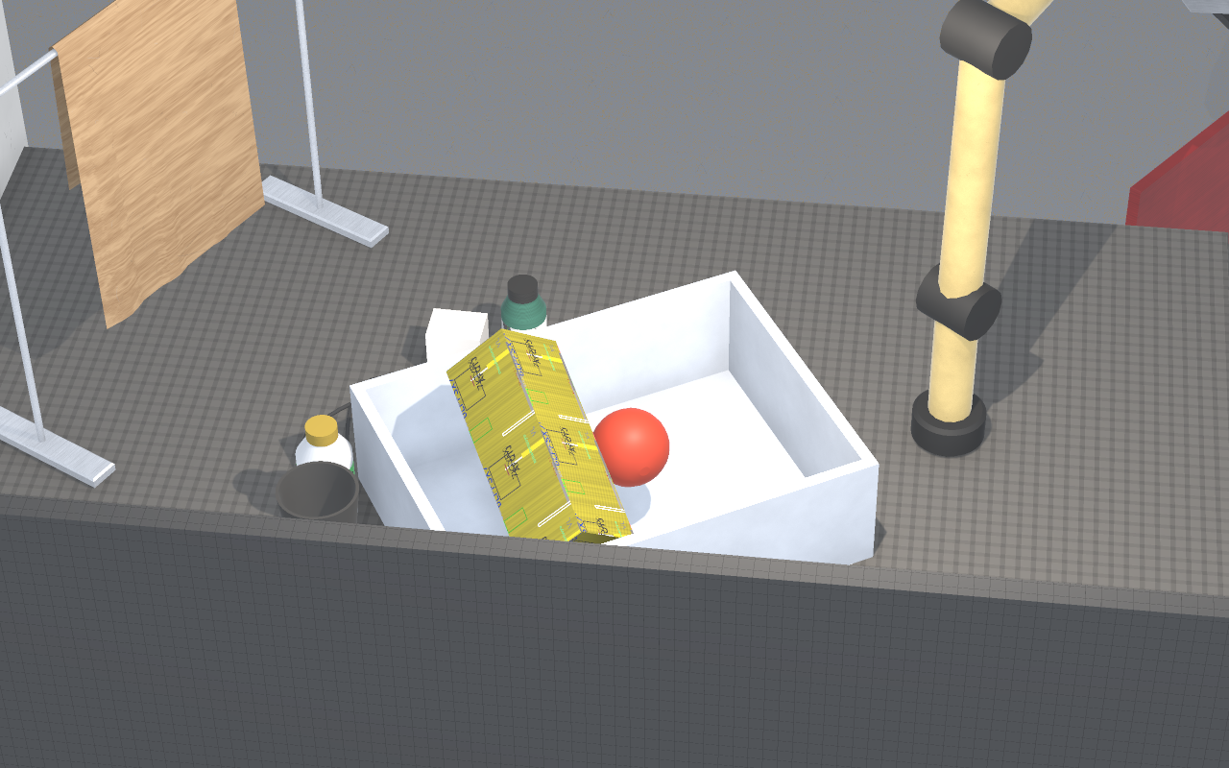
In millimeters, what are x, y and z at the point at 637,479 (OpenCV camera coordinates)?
(21, 87, 2722)

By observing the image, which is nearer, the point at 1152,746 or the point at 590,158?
the point at 1152,746

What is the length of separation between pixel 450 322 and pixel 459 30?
2.048 m

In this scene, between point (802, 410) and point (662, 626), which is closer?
point (662, 626)

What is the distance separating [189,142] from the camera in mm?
2889

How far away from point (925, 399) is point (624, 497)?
12.20 inches

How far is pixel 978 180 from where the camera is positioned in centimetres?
266.3

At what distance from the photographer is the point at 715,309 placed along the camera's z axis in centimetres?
290.3

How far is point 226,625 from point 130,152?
2.594 ft

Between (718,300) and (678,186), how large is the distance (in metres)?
1.722

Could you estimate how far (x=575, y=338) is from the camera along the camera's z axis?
9.345 ft

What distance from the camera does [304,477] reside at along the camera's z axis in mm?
2737

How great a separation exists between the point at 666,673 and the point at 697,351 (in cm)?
83.7

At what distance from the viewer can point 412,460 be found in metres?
2.860

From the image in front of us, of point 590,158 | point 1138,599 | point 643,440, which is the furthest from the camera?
point 590,158

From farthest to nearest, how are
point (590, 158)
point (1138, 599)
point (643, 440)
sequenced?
1. point (590, 158)
2. point (643, 440)
3. point (1138, 599)

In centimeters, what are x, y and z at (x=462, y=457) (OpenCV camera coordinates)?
(-14.7, 7.1, 287.6)

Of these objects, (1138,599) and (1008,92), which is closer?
(1138,599)

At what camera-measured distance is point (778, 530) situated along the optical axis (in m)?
2.692

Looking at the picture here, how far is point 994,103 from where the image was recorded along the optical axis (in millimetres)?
2610

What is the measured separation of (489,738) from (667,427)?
2.458 feet

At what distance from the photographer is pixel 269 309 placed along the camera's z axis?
3046mm

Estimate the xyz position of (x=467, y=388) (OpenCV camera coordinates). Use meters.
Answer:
(-0.134, 0.004, 2.703)
